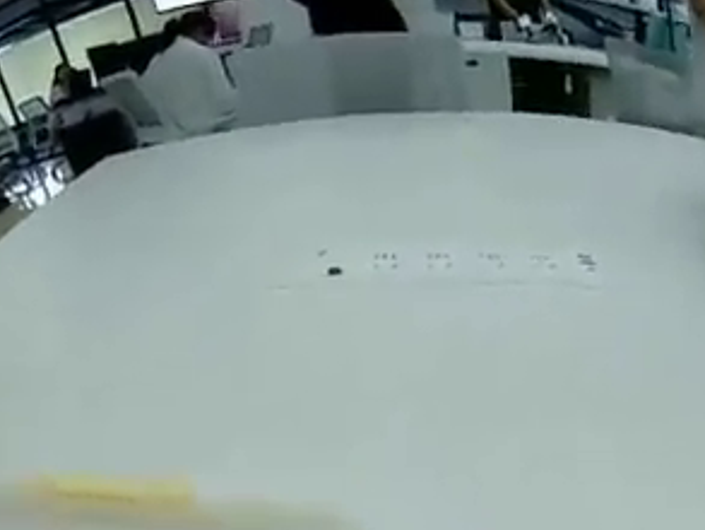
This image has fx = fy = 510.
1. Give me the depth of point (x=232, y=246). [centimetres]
The camera is 46.2cm from point (x=232, y=246).
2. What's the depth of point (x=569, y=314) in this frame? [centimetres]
Roughly 33.2cm.
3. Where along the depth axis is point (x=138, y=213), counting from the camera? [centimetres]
It's roughly 59.8cm from the lens.
